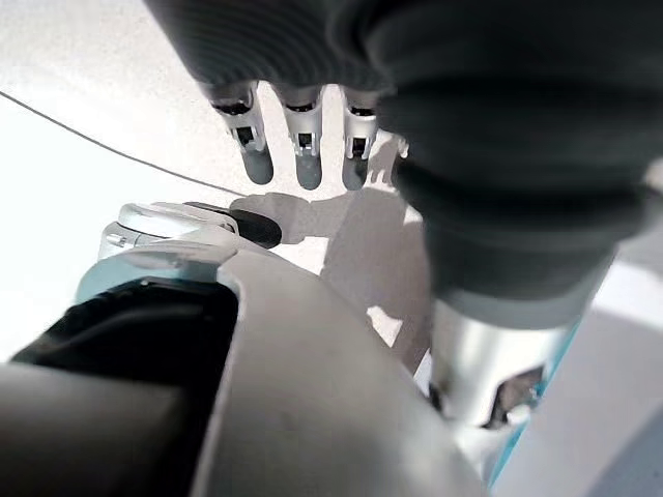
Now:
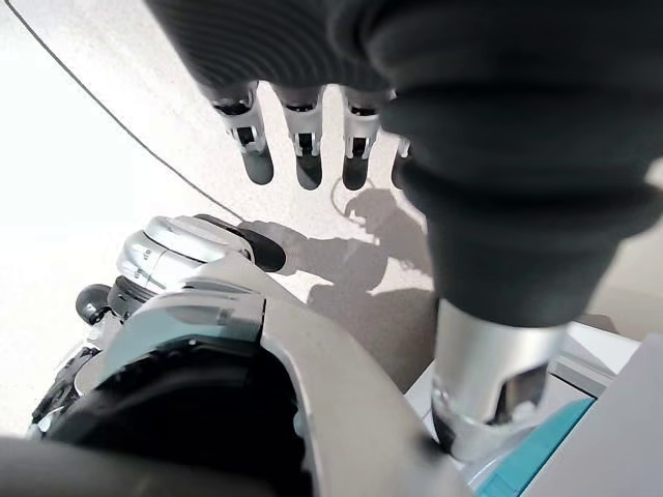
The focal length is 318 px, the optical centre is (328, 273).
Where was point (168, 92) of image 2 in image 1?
[115, 91]
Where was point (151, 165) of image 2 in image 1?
[126, 170]
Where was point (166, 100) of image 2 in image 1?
[116, 100]
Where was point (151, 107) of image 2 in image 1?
[105, 111]
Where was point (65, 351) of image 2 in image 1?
hidden
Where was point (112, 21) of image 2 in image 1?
[39, 37]
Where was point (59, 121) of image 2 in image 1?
[29, 155]
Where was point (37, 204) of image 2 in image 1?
[41, 240]
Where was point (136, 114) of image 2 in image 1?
[94, 124]
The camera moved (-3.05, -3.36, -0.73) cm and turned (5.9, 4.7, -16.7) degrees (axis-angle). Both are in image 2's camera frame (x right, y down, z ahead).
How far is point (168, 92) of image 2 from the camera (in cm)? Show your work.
In image 1: (115, 91)
Lens distortion: small
Without the rotation = (115, 91) rotated by (-5.9, -4.7, 16.7) degrees = (148, 69)
Shift in y = 69 − 92 = -23 px
Pixels from centre = 69 − 273 = -204 px
Depth = (focal length × move down − pixels from centre × move ahead) ÷ shift = (318 × (-3.36) − (-204) × (-0.73)) ÷ (-23) = (-1068.48 − 148.92) ÷ (-23) = -1217.4 ÷ (-23) = 52.9 cm
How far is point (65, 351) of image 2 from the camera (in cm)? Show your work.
In image 1: hidden, so can't triangulate
Depth by eye ≈ 57.5 cm
